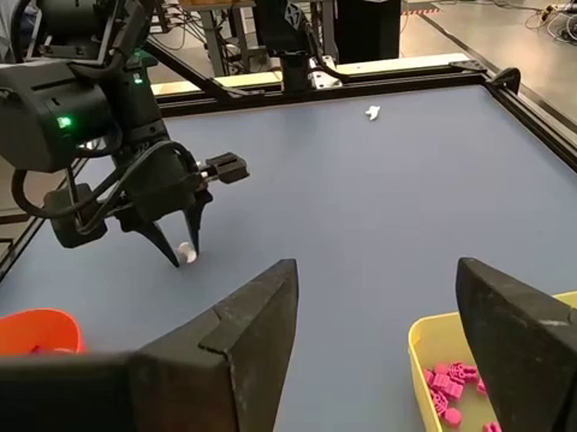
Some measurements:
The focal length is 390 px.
Does reaching the orange bowl at <39, 330> mean moving the hand left or right?
For the orange bowl at <39, 330>, it's left.
For alignment with the orange bowl at <39, 330>, how much vertical motion in the tool frame does the gripper need?
Shift 16.2 centimetres down to line up.
The orange bowl at <39, 330>: how far in front of the fingers, along the direction the hand points?
Approximately 18.9 centimetres.
